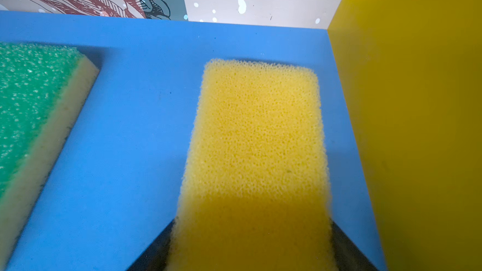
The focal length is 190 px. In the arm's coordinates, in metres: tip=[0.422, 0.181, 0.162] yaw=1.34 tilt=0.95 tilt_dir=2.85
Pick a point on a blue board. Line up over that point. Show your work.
Blue board: pixel (106, 206)
Where the gripper would land: (250, 224)
Error right in the picture ≈ -0.078 m
Error up in the picture ≈ 0.009 m
Picture right, in the arm's axes = (cos(yaw), sin(yaw)) = (cos(1.34), sin(1.34)) = (0.229, 0.973)
Picture up, in the arm's axes = (-sin(yaw), cos(yaw)) = (-0.973, 0.229)
Move = error right × picture right + error up × picture up = -0.078 × (0.229, 0.973) + 0.009 × (-0.973, 0.229) = (-0.027, -0.074) m
New position = tip + move = (0.422, 0.181) + (-0.027, -0.074) = (0.395, 0.107) m
Length of the move = √((-0.027)² + (-0.074)²) = 0.079 m
Lined up to begin with (within 0.02 m)? 0.079 ≥ 0.02, so no
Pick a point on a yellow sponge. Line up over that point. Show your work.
Yellow sponge: pixel (251, 235)
Where the gripper would land: (250, 224)
Error right in the picture ≈ -0.001 m
Error up in the picture ≈ -0.003 m
Picture right, in the arm's axes = (cos(yaw), sin(yaw)) = (cos(1.34), sin(1.34)) = (0.229, 0.973)
Picture up, in the arm's axes = (-sin(yaw), cos(yaw)) = (-0.973, 0.229)
Move = error right × picture right + error up × picture up = -0.001 × (0.229, 0.973) + (-0.003) × (-0.973, 0.229) = (0.003, -0.002) m
New position = tip + move = (0.422, 0.181) + (0.003, -0.002) = (0.425, 0.179) m
Length of the move = √(0.003² + (-0.002)²) = 0.004 m
Lined up to begin with (within 0.02 m)? 0.004 < 0.02, so yes
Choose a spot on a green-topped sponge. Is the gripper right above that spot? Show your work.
Green-topped sponge: pixel (42, 78)
Where the gripper would land: (250, 224)
Error right in the picture ≈ -0.121 m
Error up in the picture ≈ 0.071 m
Picture right, in the arm's axes = (cos(yaw), sin(yaw)) = (cos(1.34), sin(1.34)) = (0.229, 0.973)
Picture up, in the arm's axes = (-sin(yaw), cos(yaw)) = (-0.973, 0.229)
Move = error right × picture right + error up × picture up = -0.121 × (0.229, 0.973) + 0.071 × (-0.973, 0.229) = (-0.097, -0.101) m
New position = tip + move = (0.422, 0.181) + (-0.097, -0.101) = (0.325, 0.080) m
Length of the move = √((-0.097)² + (-0.101)²) = 0.140 m
Lined up (within 0.02 m)? 0.140 ≥ 0.02, so no
